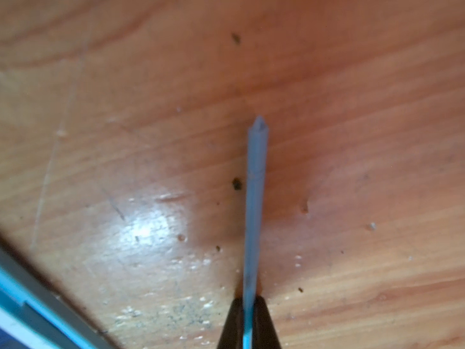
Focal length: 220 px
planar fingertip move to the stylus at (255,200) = right: 0 in and up: 2 in
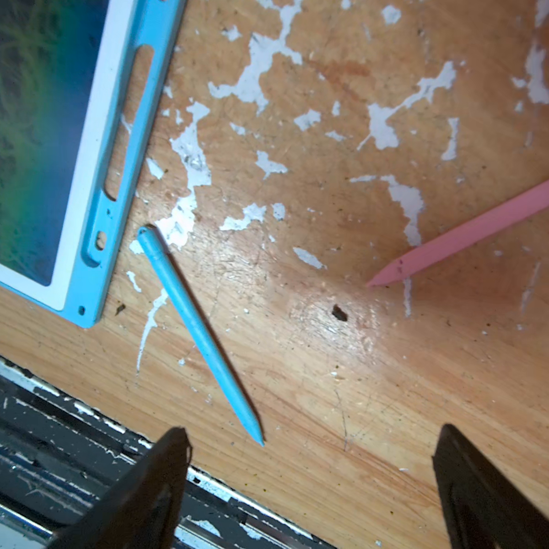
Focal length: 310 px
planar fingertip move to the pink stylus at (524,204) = right: 3 in and up: 2 in
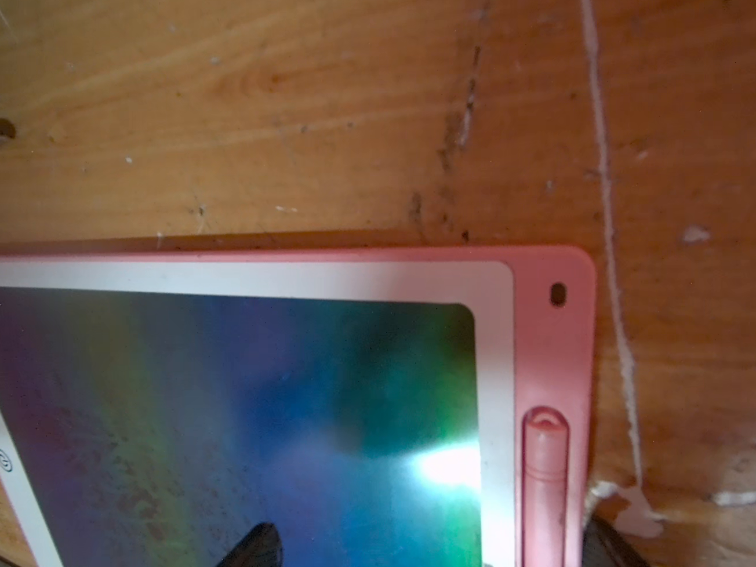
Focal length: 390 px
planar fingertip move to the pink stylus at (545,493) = right: 1 in and up: 1 in
